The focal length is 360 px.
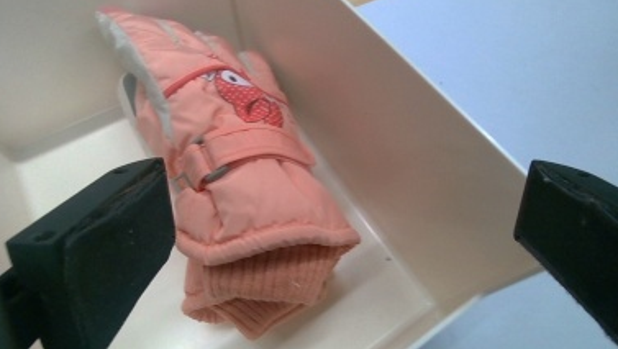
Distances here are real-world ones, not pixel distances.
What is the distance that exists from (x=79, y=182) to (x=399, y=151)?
238 mm

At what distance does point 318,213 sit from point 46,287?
0.400 ft

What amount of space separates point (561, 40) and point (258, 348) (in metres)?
0.411

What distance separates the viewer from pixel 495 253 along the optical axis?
15.3cm

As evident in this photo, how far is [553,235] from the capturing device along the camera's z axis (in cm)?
7.6

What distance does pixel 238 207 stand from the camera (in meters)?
0.156

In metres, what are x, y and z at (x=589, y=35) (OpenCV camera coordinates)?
(0.296, -0.147, 0.365)

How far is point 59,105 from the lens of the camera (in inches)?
11.12

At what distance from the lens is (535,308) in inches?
9.10

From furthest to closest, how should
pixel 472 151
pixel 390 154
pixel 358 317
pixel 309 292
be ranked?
pixel 358 317
pixel 390 154
pixel 309 292
pixel 472 151

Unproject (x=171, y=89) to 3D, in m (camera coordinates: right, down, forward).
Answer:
(-0.070, -0.044, 0.185)

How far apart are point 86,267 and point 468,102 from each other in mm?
326

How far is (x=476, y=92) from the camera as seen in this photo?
0.324 m

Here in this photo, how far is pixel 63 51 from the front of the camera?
25.8cm

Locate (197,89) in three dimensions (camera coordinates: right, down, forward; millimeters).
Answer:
(-58, -44, 188)

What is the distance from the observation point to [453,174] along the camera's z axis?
154mm

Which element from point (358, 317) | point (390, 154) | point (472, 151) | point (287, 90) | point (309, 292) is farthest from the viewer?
point (287, 90)

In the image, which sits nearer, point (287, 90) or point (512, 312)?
point (512, 312)

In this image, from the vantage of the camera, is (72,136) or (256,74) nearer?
(256,74)

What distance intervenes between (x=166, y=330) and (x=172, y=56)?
0.164m

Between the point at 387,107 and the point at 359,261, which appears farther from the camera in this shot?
the point at 359,261

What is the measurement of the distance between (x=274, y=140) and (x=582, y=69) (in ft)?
1.112

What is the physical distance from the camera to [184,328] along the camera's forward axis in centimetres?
22.3
